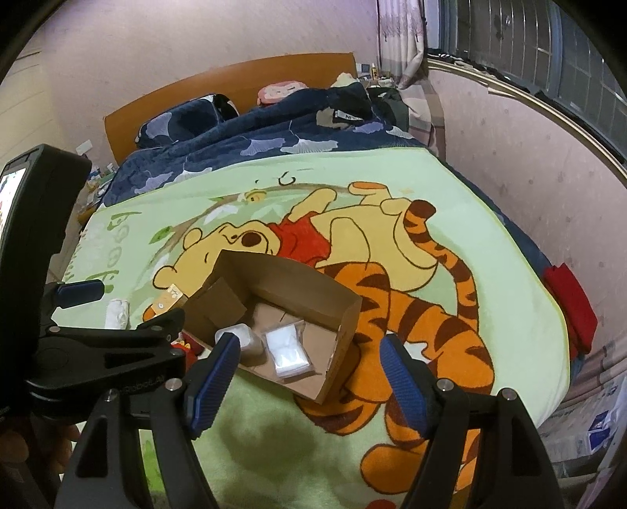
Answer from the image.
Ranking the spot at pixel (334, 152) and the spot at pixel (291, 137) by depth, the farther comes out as the spot at pixel (291, 137).
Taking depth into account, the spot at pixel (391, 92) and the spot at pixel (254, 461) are 1891 mm apart.
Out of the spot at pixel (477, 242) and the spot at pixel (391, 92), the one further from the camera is the spot at pixel (391, 92).
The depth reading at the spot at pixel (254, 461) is 301 mm.
